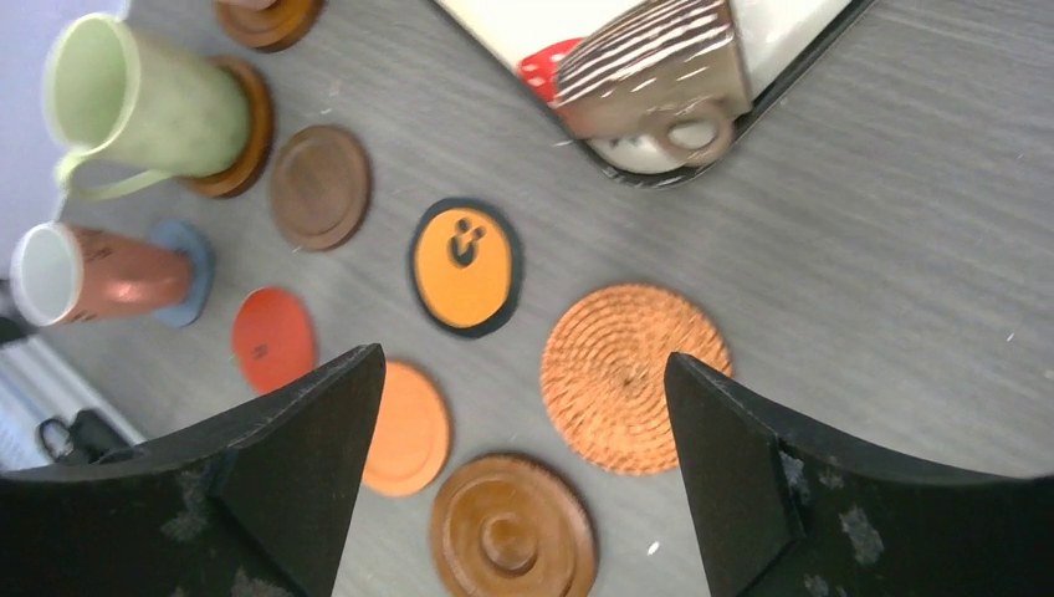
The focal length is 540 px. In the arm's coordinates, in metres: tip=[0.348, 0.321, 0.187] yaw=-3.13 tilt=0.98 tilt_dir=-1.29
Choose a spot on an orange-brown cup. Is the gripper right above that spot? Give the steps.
Orange-brown cup: pixel (90, 274)
Spot straight below the gripper: (631, 343)
Gap right in the picture ≈ -0.341 m
Gap up in the picture ≈ 0.041 m
Picture right, in the arm's axes = (cos(yaw), sin(yaw)) = (cos(-3.13), sin(-3.13)) = (-1.000, -0.012)
Picture up, in the arm's axes = (-sin(yaw), cos(yaw)) = (0.012, -1.000)
Move = gap right × picture right + gap up × picture up = -0.341 × (-1.000, -0.012) + 0.041 × (0.012, -1.000) = (0.341, -0.037) m
Target = tip + move = (0.348, 0.321) + (0.341, -0.037) = (0.689, 0.284) m
Distance to move = √(0.341² + (-0.037)²) = 0.343 m
Lined up (within 0.02 m)? 0.343 ≥ 0.02, so no
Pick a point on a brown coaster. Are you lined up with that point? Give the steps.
Brown coaster: pixel (630, 323)
Spot straight below the gripper: (631, 343)
Gap right in the picture ≈ -0.001 m
Gap up in the picture ≈ 0.011 m
Picture right, in the arm's axes = (cos(yaw), sin(yaw)) = (cos(-3.13), sin(-3.13)) = (-1.000, -0.012)
Picture up, in the arm's axes = (-sin(yaw), cos(yaw)) = (0.012, -1.000)
Move = gap right × picture right + gap up × picture up = -0.001 × (-1.000, -0.012) + 0.011 × (0.012, -1.000) = (0.001, -0.011) m
Target = tip + move = (0.348, 0.321) + (0.001, -0.011) = (0.349, 0.310) m
Distance to move = √(0.001² + (-0.011)²) = 0.011 m
Lined up (within 0.02 m)? 0.011 < 0.02, so yes
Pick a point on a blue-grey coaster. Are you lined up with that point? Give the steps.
Blue-grey coaster: pixel (173, 235)
Spot straight below the gripper: (631, 343)
Gap right in the picture ≈ -0.378 m
Gap up in the picture ≈ 0.081 m
Picture right, in the arm's axes = (cos(yaw), sin(yaw)) = (cos(-3.13), sin(-3.13)) = (-1.000, -0.012)
Picture up, in the arm's axes = (-sin(yaw), cos(yaw)) = (0.012, -1.000)
Move = gap right × picture right + gap up × picture up = -0.378 × (-1.000, -0.012) + 0.081 × (0.012, -1.000) = (0.379, -0.076) m
Target = tip + move = (0.348, 0.321) + (0.379, -0.076) = (0.727, 0.245) m
Distance to move = √(0.379² + (-0.076)²) = 0.387 m
Lined up (within 0.02 m)? 0.387 ≥ 0.02, so no
